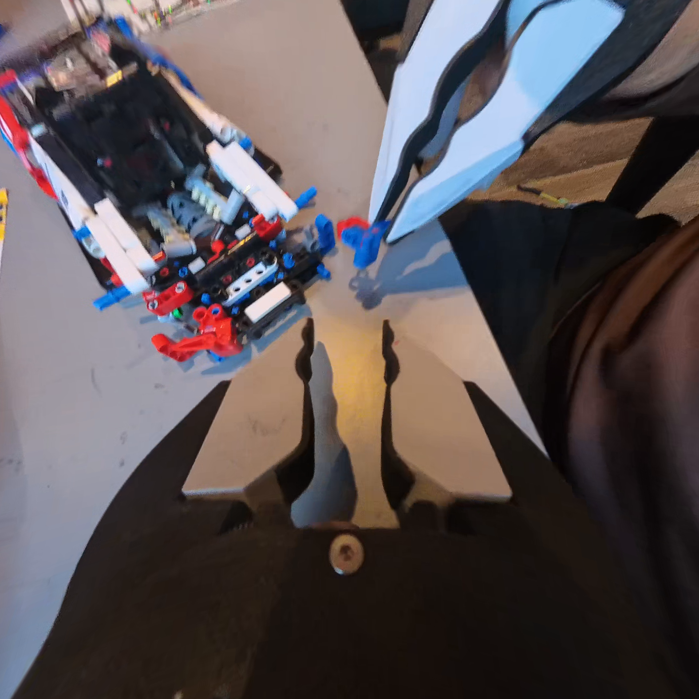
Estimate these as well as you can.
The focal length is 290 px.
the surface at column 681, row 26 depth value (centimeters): 12.8
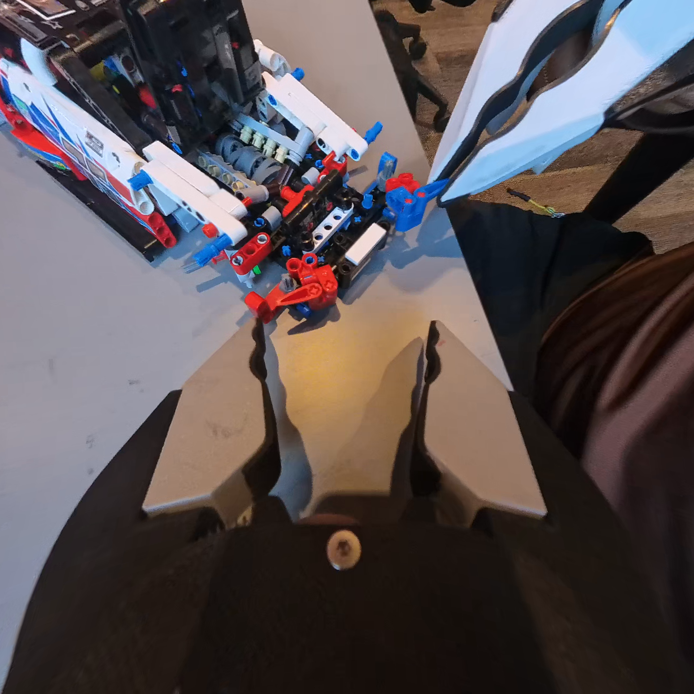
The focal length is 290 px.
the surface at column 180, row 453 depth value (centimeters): 7.0
